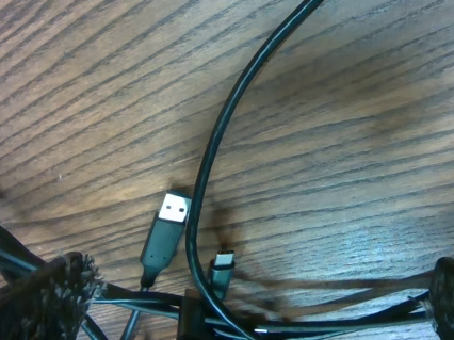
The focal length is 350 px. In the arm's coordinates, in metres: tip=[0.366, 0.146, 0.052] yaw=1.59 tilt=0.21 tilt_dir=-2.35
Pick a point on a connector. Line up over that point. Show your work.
Connector: pixel (222, 265)
Where the gripper would land: (286, 189)
Error right in the image ≈ -0.029 m
Error up in the image ≈ -0.037 m
Image right, in the arm's axes = (cos(yaw), sin(yaw)) = (cos(1.59), sin(1.59)) = (-0.019, 1.000)
Image up, in the arm's axes = (-sin(yaw), cos(yaw)) = (-1.000, -0.019)
Move = error right × image right + error up × image up = -0.029 × (-0.019, 1.000) + (-0.037) × (-1.000, -0.019) = (0.038, -0.028) m
Target = tip + move = (0.366, 0.146) + (0.038, -0.028) = (0.404, 0.118) m
Distance to move = √(0.038² + (-0.028)²) = 0.047 m
Lined up before moving (within 0.02 m)? 0.047 ≥ 0.02, so no
